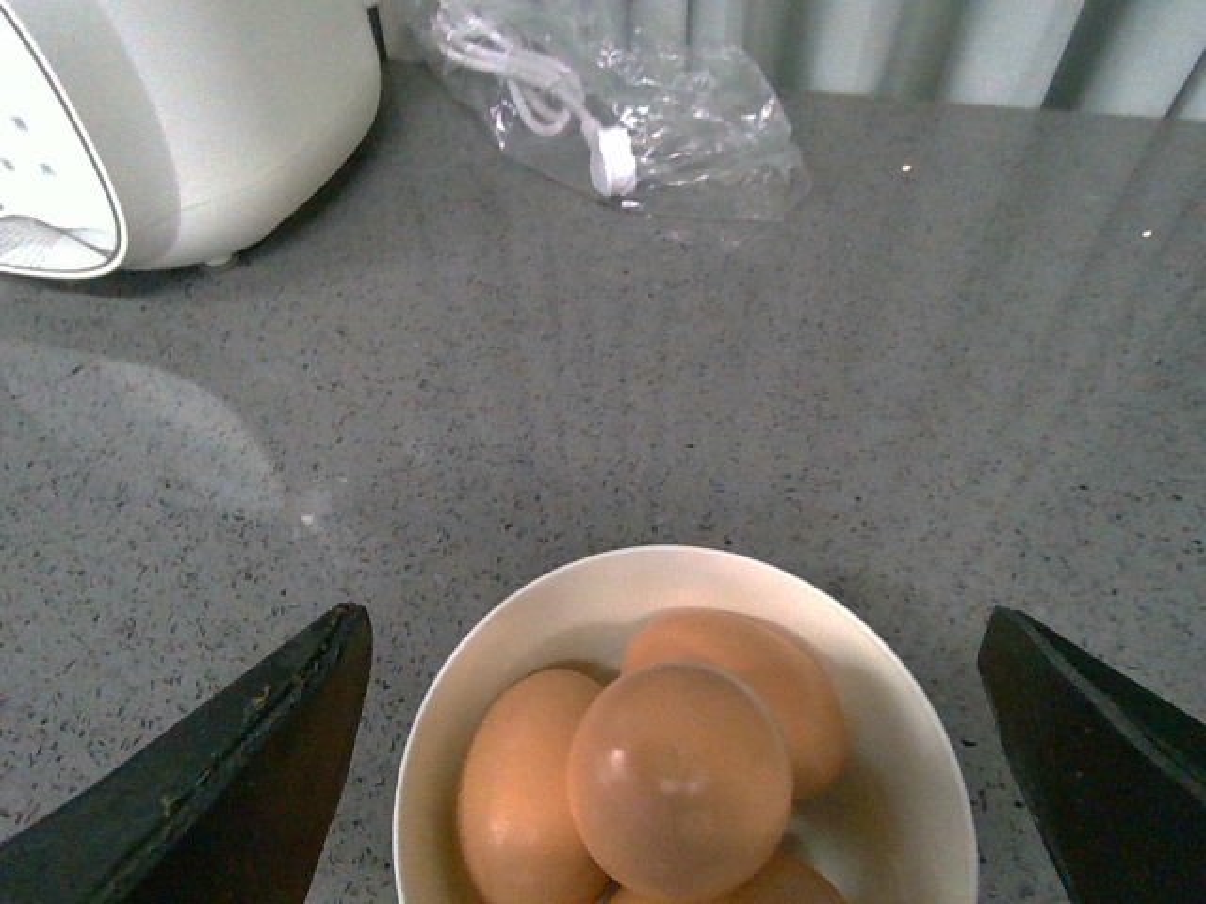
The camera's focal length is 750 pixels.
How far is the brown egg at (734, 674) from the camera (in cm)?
17.6
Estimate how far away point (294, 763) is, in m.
0.080
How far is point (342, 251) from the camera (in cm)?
35.6
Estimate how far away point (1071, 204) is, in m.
0.378
